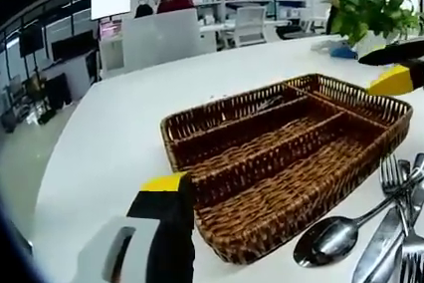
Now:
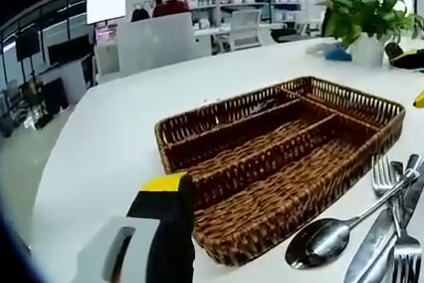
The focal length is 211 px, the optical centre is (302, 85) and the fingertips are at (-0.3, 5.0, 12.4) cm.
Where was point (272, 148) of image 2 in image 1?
[280, 146]
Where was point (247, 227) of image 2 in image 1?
[257, 225]
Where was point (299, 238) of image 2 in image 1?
[307, 236]
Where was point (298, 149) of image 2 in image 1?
[306, 147]
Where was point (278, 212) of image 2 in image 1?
[288, 210]
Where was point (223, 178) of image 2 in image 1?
[231, 175]
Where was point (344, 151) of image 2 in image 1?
[352, 150]
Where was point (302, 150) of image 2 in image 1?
[309, 148]
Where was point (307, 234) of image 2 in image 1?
[315, 232]
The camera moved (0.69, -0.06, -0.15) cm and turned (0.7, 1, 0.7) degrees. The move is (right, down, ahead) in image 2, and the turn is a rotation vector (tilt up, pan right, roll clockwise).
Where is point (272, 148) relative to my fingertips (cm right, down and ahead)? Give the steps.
Same point in image 1: (280, 146)
Lens distortion: small
Without the rotation = (280, 146) rotated by (-0.7, -1, -0.7) degrees = (277, 149)
Shift in x = 277 - 272 = 5 px, too small to triangulate
Depth ≈ 24.5 cm
Right of the camera ≈ -3.7 cm
Down from the camera ≈ 7.6 cm
Offset = (right, down, depth) - fingertips = (-3.7, 7.6, 24.5) - (-0.3, 5.0, 12.4) = (-3.4, 2.6, 12.1) cm
Would closing now pinch that exact spot? no
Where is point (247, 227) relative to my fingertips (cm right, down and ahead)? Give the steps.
Same point in image 1: (257, 225)
Lens distortion: too large to triangulate
Depth ≈ 13.2 cm
Right of the camera ≈ -4.3 cm
Down from the camera ≈ 11.0 cm
Offset = (right, down, depth) - fingertips = (-4.3, 11.0, 13.2) - (-0.3, 5.0, 12.4) = (-4.0, 6.0, 0.8) cm
Would closing now pinch that exact spot? no
